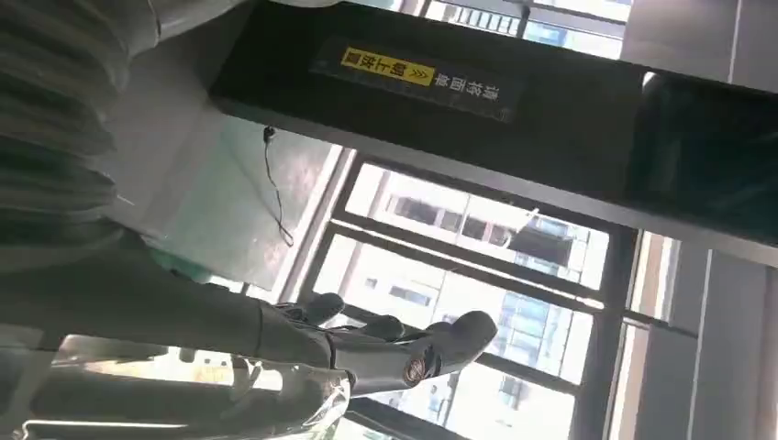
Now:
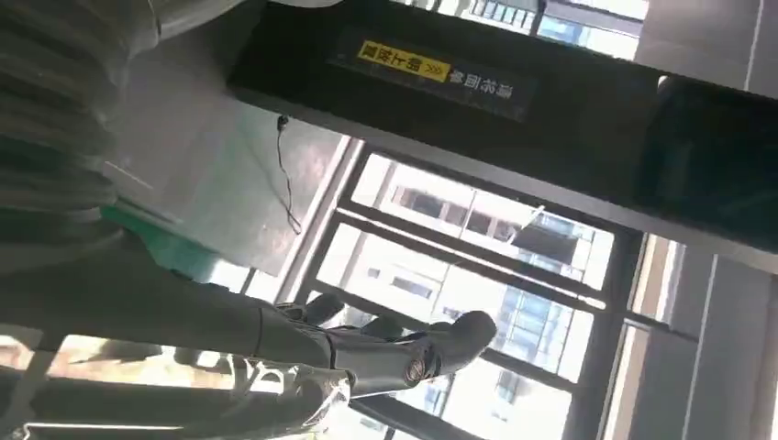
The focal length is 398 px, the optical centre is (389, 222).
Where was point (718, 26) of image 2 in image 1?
[699, 25]
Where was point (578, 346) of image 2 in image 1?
[579, 347]
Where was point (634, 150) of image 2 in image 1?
[624, 147]
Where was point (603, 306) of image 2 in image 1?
[601, 306]
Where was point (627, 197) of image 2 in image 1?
[619, 195]
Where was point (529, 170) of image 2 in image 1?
[519, 172]
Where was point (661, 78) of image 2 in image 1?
[647, 74]
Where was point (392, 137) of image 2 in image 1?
[380, 143]
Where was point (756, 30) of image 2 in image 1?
[735, 29]
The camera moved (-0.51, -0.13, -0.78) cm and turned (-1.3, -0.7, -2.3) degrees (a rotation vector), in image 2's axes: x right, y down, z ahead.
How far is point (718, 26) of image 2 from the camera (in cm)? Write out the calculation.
Same point in image 1: (699, 25)
Lens distortion: small
With the camera's turn undone = (699, 25) rotated by (1.3, 0.7, 2.3) degrees = (719, 25)
Parallax in x = 719 − 718 = 1 px, too small to triangulate
Depth ≈ 322.6 cm
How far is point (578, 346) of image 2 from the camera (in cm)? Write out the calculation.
Same point in image 1: (579, 347)
Lens distortion: small
With the camera's turn undone = (579, 347) rotated by (1.3, 0.7, 2.3) degrees = (579, 345)
Parallax in x = 579 − 578 = 1 px, too small to triangulate
Depth ≈ 280.1 cm
